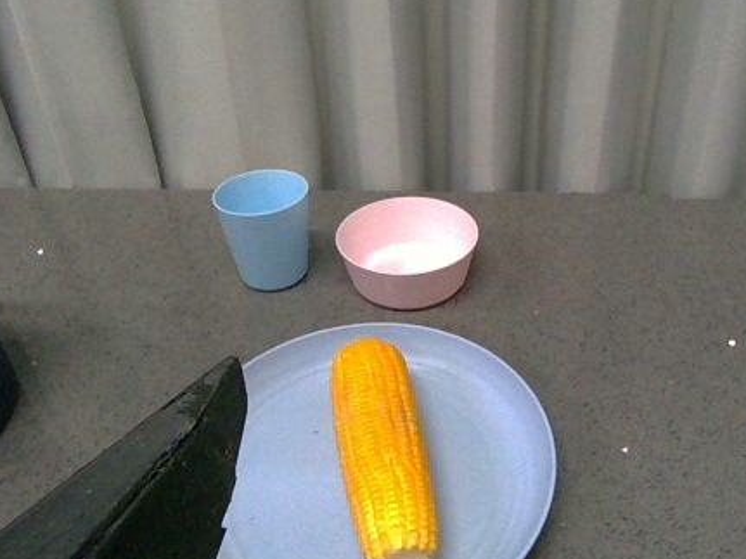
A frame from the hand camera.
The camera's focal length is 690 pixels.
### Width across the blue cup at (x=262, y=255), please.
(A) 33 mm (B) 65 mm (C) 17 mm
B

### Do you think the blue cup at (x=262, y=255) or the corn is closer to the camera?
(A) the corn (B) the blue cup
A

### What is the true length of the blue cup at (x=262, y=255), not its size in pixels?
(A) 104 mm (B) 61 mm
A

